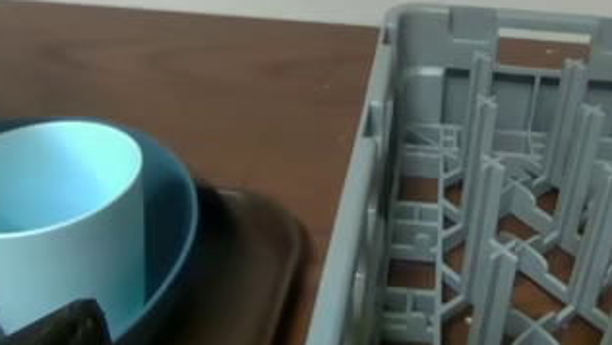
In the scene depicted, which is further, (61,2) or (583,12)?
(61,2)

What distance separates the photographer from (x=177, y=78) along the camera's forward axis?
0.514 meters

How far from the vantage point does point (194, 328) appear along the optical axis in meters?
0.309

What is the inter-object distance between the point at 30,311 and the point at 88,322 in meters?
0.186

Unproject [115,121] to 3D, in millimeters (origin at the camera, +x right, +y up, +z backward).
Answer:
(-131, 37, -463)

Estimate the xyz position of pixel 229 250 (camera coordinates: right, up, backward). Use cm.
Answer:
(-3.9, -4.1, -35.2)

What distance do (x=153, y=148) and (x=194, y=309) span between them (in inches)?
3.53

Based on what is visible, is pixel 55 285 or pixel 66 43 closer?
pixel 55 285

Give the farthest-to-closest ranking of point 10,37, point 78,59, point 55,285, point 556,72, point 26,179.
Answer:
point 10,37 > point 78,59 > point 556,72 > point 26,179 > point 55,285

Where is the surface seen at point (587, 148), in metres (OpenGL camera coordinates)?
(0.156, 0.013, -0.331)

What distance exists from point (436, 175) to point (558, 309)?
12.3 centimetres

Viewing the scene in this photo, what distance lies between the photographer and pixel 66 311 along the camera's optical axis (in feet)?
0.310

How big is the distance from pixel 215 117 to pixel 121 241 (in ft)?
0.695

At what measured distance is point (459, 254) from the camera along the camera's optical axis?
335mm

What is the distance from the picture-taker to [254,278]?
0.335m

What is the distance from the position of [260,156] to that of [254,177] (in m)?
0.023

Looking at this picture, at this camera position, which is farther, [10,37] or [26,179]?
[10,37]

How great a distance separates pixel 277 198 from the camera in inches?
15.26

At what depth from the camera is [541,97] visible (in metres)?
0.400

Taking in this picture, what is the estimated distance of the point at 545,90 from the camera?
0.397 metres

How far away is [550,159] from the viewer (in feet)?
1.258

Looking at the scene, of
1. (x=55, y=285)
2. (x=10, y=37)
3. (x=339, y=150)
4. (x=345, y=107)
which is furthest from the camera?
(x=10, y=37)

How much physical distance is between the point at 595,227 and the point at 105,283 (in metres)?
0.211
